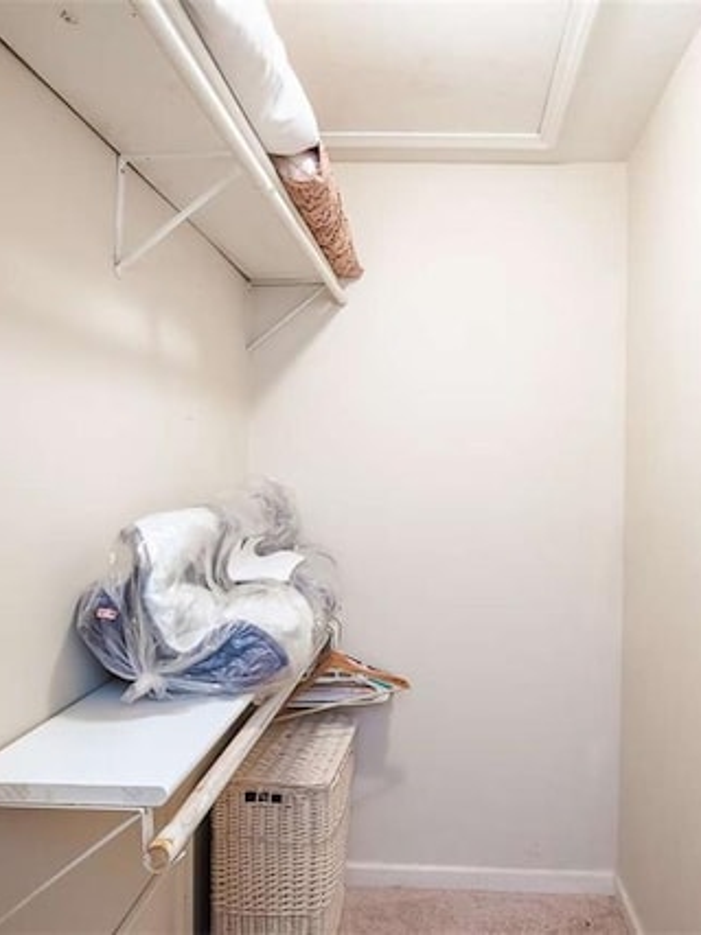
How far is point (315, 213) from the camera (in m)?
1.33
